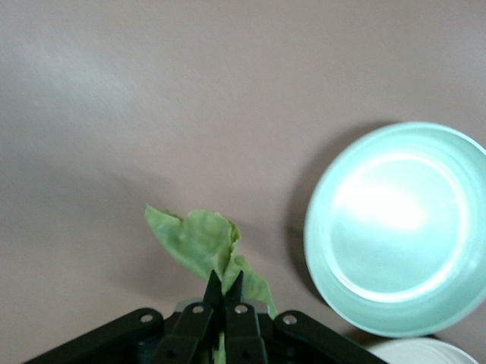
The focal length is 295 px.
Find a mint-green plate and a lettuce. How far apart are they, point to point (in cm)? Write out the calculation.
Mint-green plate: pixel (398, 227), depth ≈ 28.4 cm
Lettuce: pixel (205, 247), depth ≈ 15.1 cm
Offset across the image ≈ 17.0 cm
Depth offset = 28.4 − 15.1 = 13.3 cm
Straight-line distance = √(offset across the image² + depth offset²) = √(17.0² + 13.3²) = 21.6 cm
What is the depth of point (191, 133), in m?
0.264
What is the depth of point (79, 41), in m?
0.247
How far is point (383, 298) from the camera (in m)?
0.286
